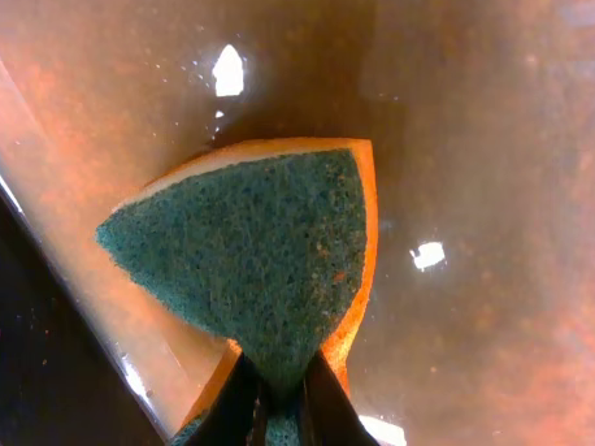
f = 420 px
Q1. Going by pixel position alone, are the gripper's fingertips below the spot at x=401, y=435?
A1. no

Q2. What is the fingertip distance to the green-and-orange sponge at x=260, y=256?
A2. 3.1 cm

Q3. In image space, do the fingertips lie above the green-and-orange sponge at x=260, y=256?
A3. no

